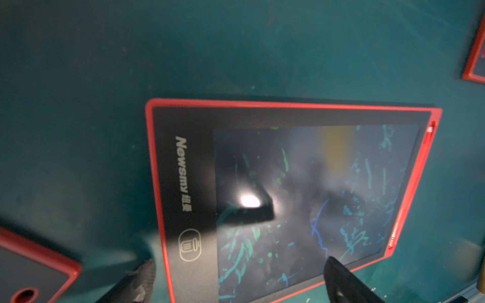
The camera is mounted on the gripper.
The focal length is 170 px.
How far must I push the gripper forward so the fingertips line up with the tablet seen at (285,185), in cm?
3.1
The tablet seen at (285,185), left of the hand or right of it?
right
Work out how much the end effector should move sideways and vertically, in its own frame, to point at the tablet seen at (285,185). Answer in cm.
right: 3.0, up: 2.5
